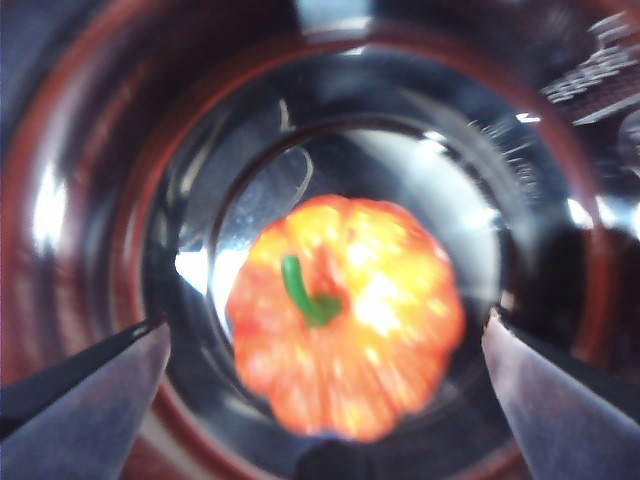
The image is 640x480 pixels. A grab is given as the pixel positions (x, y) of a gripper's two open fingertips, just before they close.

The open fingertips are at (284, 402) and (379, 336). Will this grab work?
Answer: No

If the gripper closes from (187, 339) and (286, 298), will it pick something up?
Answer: No

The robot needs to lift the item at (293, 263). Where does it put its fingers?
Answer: [[259, 306], [352, 269]]

